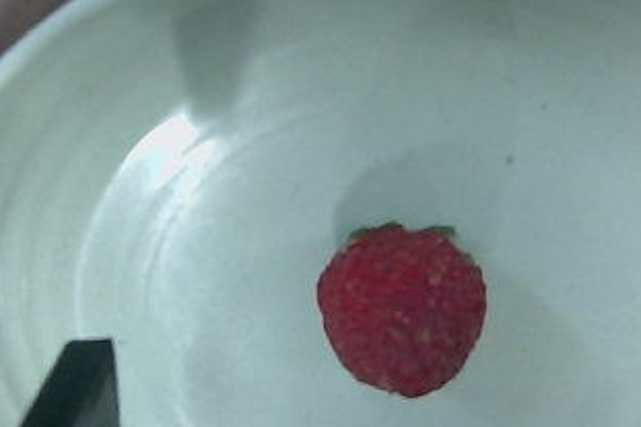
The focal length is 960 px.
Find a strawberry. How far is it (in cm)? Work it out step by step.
Pixel: (400, 296)
Endpoints: (344, 245), (462, 364)
Size in the image = sqrt((462 - 344)^2 + (364 - 245)^2) = 168 px
Physical size: about 3.0 cm
Depth = focal length * physical size / size in the image = 960 * 3.0 / 168 = 17.1 cm
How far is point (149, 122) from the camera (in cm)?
16.8
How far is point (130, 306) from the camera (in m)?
0.19
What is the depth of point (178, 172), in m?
0.18
